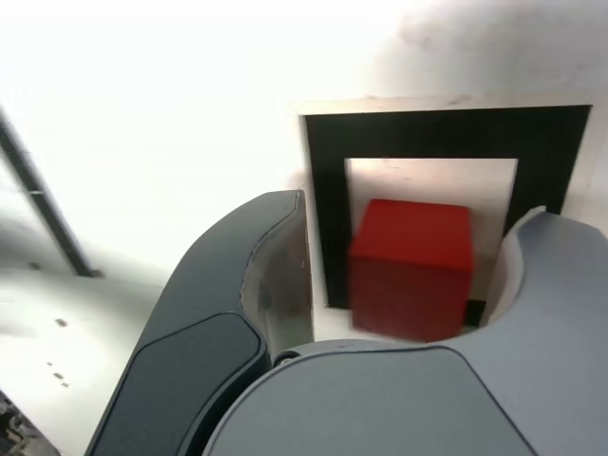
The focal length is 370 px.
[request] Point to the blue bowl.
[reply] can't see any blue bowl
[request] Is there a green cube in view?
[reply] no
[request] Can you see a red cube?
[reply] yes
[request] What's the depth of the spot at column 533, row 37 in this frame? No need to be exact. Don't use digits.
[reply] four inches
